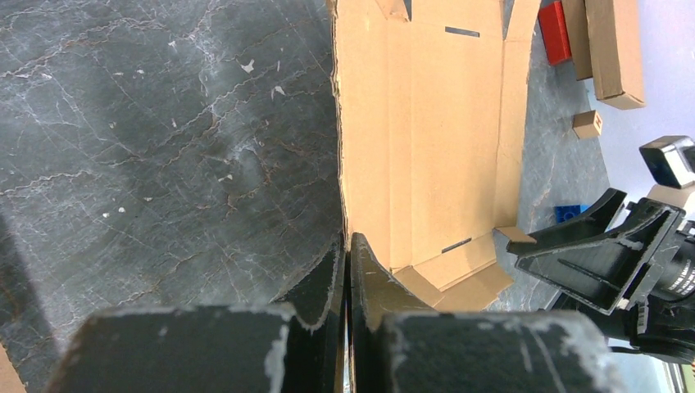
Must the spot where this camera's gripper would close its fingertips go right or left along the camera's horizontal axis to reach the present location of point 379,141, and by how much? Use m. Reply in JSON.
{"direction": "right", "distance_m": 0.021}

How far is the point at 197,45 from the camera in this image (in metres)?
0.21

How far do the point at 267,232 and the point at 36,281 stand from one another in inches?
4.55

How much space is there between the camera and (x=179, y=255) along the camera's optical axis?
0.654ft

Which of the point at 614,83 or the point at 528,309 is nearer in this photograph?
the point at 528,309

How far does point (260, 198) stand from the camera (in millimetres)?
232

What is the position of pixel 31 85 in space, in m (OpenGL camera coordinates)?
(-0.153, 0.053, -0.167)

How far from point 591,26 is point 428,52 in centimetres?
34.9

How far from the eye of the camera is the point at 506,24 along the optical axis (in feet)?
1.08

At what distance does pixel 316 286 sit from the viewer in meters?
0.09

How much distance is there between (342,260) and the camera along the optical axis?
11.2 cm

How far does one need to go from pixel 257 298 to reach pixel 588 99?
0.65m

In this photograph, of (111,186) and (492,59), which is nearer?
(111,186)

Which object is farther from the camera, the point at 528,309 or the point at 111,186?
the point at 528,309

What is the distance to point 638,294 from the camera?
0.29m

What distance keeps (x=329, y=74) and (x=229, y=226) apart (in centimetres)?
14.0

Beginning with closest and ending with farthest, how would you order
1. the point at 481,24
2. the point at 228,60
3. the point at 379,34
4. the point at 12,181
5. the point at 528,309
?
the point at 12,181, the point at 228,60, the point at 379,34, the point at 481,24, the point at 528,309

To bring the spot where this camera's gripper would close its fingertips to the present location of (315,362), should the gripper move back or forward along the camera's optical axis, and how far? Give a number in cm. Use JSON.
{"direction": "back", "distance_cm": 10.0}

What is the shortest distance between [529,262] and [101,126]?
1.089ft

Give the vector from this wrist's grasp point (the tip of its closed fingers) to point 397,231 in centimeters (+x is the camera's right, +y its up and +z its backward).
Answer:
(3.8, -0.9, -13.6)

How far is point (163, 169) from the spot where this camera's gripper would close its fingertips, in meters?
0.12

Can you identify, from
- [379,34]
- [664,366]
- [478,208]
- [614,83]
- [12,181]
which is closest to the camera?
[12,181]

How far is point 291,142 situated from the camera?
249 mm

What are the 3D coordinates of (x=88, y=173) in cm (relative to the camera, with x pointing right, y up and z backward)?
(-13.4, 1.2, -17.7)

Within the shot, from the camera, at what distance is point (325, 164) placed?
0.872 feet

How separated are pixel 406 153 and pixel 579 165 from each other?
1.402ft

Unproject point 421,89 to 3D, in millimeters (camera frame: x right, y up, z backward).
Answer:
(54, 85, -279)
